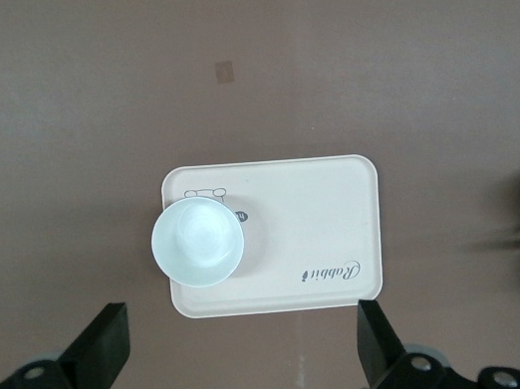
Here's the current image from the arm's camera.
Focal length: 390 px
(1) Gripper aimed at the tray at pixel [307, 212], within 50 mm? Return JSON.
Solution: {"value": false}
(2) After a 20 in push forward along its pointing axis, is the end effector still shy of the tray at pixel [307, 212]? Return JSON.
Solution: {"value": false}
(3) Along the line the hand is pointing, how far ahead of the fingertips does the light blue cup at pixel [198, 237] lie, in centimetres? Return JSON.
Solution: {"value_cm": 37.2}
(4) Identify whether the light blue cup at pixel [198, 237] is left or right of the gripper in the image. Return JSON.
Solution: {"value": "left"}
